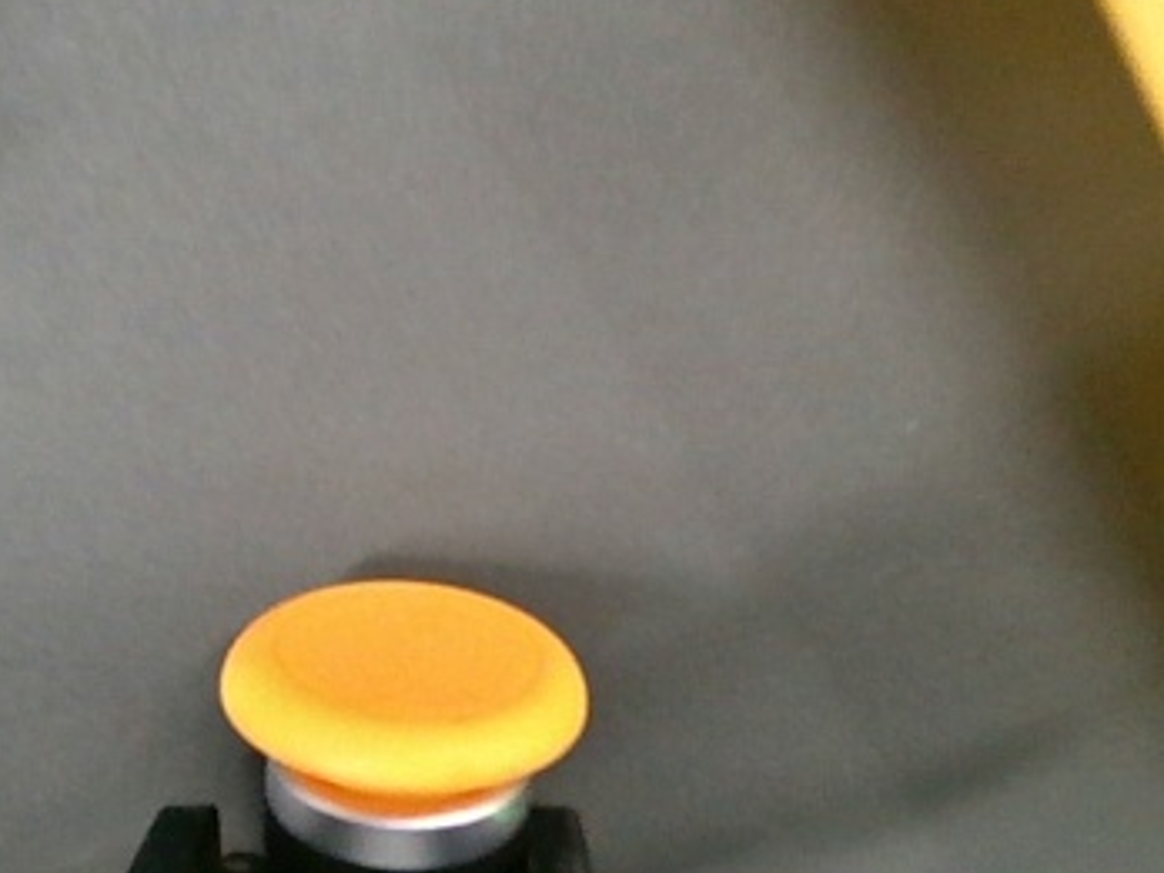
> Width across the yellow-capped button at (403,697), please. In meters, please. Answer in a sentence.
The estimated width of the yellow-capped button at (403,697) is 0.040 m.
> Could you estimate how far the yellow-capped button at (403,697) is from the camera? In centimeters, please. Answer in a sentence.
The yellow-capped button at (403,697) is at a depth of 13.8 cm.
